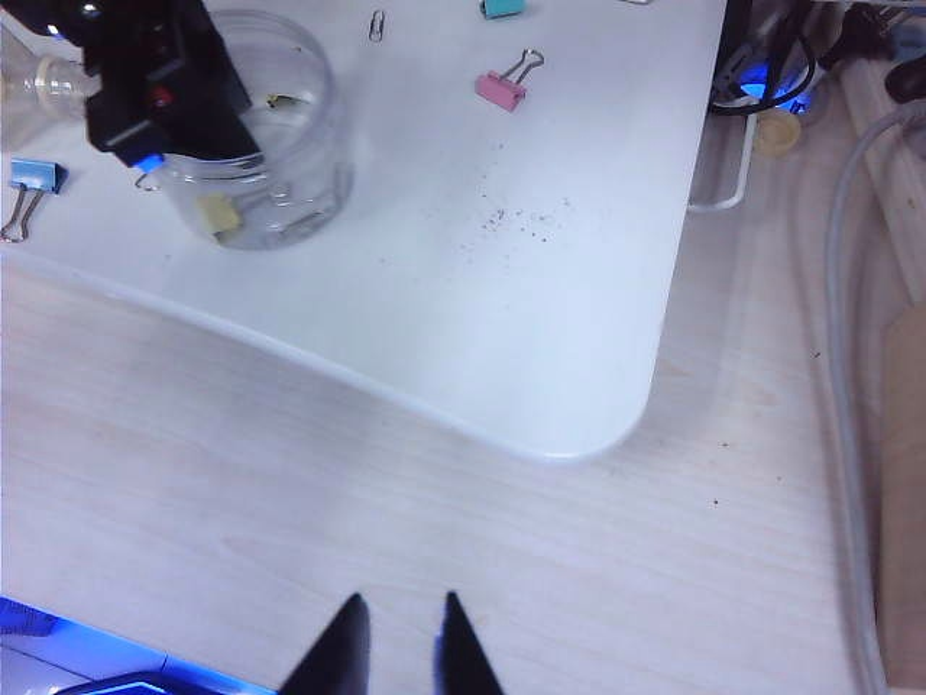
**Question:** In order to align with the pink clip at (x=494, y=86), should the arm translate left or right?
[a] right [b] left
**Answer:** [a]

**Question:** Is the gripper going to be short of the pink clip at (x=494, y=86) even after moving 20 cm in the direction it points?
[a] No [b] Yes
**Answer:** [b]

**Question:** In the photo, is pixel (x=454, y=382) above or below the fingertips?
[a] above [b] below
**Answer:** [a]

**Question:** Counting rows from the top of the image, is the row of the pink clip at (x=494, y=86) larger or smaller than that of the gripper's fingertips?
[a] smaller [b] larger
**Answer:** [a]

